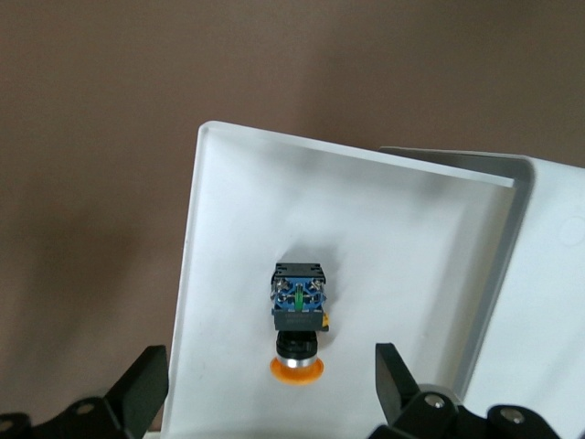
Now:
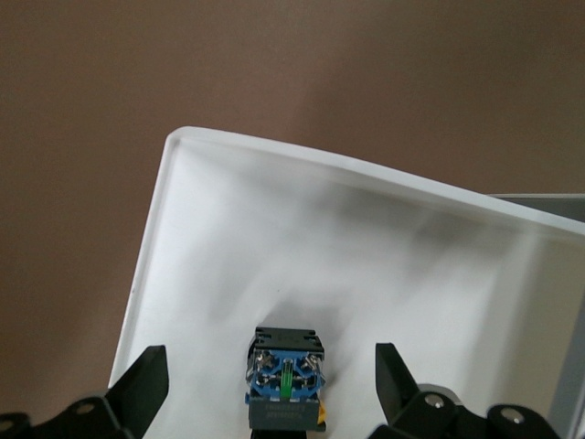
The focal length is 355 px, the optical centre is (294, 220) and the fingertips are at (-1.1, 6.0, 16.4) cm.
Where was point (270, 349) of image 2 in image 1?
[286, 277]
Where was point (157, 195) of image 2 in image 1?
[196, 172]
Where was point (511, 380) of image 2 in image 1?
[472, 295]
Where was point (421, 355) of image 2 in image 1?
[402, 278]
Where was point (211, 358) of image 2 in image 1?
[246, 286]
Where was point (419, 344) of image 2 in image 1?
[400, 270]
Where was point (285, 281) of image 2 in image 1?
[297, 229]
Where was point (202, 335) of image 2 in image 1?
[238, 270]
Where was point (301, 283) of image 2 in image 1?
[308, 230]
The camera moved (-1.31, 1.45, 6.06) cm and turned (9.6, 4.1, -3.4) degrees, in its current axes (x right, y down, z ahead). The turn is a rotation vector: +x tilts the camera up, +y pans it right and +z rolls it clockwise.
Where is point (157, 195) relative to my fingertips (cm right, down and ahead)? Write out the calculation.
Match in image 1: (196, 172)
Lens distortion: small
Corrected for the turn = (196, 172) rotated by (-9.6, -4.1, 3.4) degrees = (170, 225)
Disparity in y = 225 - 195 = 30 px
Pixels from centre = 225 - 220 = 5 px
Depth = (focal length · move down - pixels from centre · move ahead) / disparity = (355 · 1.45 - 5 · 6.06) / 30 = (514.75 - 30.3) / 30 = 484.45 / 30 = 16.1 cm
Right of the camera = (x - centre x) · depth / focal length = (157 - 294) · 16.1 / 355 = -6.2 cm
Down from the camera = (y - centre y) · depth / focal length = (195 - 220) · 16.1 / 355 = -1.1 cm
Offset = (right, down, depth) - fingertips = (-6.2, -1.1, 16.1) - (-1.1, 6.0, 16.4) = (-5.1, -7.1, -0.3) cm
If I closed now, would that point be between the fingertips? no
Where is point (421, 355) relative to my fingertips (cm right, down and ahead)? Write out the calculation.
Match in image 1: (402, 278)
Lens distortion: small
Corrected for the turn = (402, 278) rotated by (-9.6, -4.1, 3.4) degrees = (373, 345)
Disparity in x = 373 - 421 = -48 px
Pixels from centre = 373 - 294 = 79 px
Depth = (focal length · move right - pixels from centre · move ahead) / disparity = (355 · (-1.31) - 79 · 6.06) / (-48) = (-465.05 - 478.74) / (-48) = -943.79 / (-48) = 19.7 cm
Right of the camera = (x - centre x) · depth / focal length = (421 - 294) · 19.7 / 355 = 7.0 cm
Down from the camera = (y - centre y) · depth / focal length = (355 - 220) · 19.7 / 355 = 7.5 cm
Offset = (right, down, depth) - fingertips = (7.0, 7.5, 19.7) - (-1.1, 6.0, 16.4) = (8.1, 1.5, 3.3) cm
If I closed now, would that point be between the fingertips? no
